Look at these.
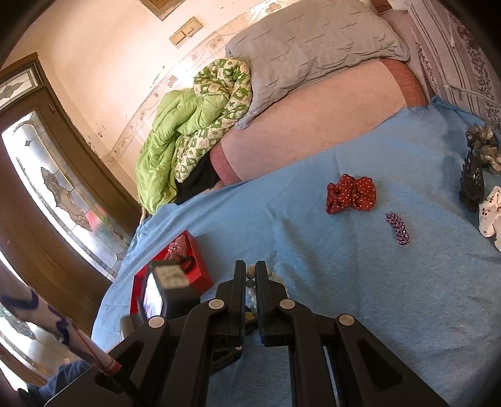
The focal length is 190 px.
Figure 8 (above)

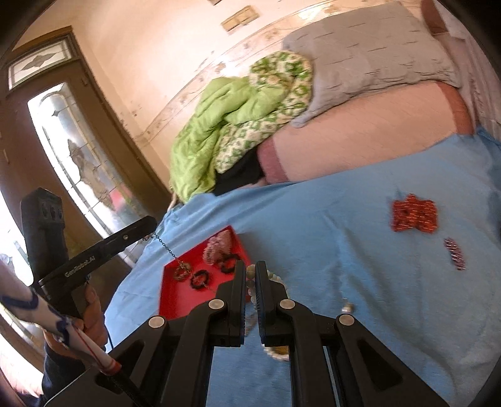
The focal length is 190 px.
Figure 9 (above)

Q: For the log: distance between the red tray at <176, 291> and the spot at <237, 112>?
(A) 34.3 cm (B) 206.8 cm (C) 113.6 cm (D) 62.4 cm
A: (D) 62.4 cm
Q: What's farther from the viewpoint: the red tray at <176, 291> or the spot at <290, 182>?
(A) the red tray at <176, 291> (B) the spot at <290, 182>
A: (B) the spot at <290, 182>
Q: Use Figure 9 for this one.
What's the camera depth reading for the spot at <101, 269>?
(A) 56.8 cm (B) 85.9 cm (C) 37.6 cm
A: (B) 85.9 cm
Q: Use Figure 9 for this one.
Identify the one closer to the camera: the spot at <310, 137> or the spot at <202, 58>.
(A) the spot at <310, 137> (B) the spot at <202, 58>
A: (A) the spot at <310, 137>
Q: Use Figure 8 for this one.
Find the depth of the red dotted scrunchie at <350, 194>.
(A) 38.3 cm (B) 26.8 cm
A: (B) 26.8 cm
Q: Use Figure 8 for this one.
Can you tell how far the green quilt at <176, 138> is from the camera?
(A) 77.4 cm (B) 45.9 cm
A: (A) 77.4 cm
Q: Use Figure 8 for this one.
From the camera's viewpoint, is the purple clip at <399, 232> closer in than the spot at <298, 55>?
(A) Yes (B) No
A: (A) Yes
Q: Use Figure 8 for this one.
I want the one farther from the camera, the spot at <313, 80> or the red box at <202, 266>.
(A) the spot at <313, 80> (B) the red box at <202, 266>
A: (A) the spot at <313, 80>
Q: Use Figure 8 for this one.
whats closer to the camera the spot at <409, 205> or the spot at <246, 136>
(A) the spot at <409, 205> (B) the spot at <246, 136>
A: (A) the spot at <409, 205>
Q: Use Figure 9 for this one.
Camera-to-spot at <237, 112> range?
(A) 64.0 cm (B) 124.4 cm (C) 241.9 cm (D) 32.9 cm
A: (A) 64.0 cm
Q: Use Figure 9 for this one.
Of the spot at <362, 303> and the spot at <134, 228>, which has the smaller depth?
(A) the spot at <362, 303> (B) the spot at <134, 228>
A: (B) the spot at <134, 228>
